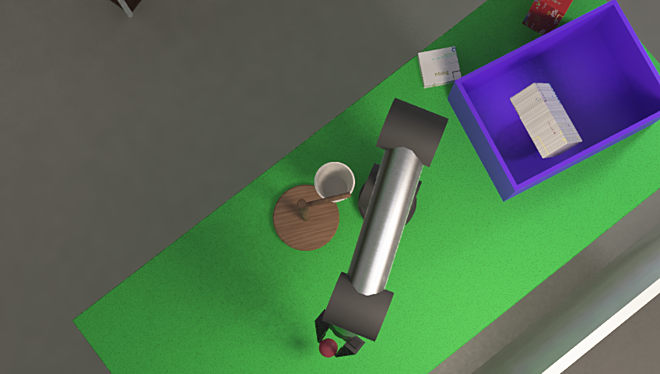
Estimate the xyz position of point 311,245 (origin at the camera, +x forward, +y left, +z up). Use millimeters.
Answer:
(2361, 40, -126)

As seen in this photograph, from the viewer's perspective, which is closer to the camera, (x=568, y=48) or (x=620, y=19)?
(x=620, y=19)

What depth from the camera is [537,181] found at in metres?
2.264

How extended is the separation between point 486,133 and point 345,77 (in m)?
0.906

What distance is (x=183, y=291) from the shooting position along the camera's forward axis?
2365 millimetres

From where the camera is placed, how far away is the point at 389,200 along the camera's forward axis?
6.418ft

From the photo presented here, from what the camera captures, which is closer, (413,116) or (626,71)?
(413,116)

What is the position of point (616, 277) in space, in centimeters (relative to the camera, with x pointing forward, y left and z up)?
(257.1, -67.9, -21.5)

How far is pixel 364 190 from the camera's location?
2.196m

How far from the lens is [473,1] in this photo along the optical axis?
3.098 m

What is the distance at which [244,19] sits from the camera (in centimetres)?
309.9

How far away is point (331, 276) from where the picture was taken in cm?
236.4

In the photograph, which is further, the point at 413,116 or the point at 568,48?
the point at 568,48

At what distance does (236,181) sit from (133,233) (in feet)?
1.044

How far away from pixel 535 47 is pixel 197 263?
2.824 ft

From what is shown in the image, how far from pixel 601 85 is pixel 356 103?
54.4cm

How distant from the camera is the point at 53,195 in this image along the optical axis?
3.035 m
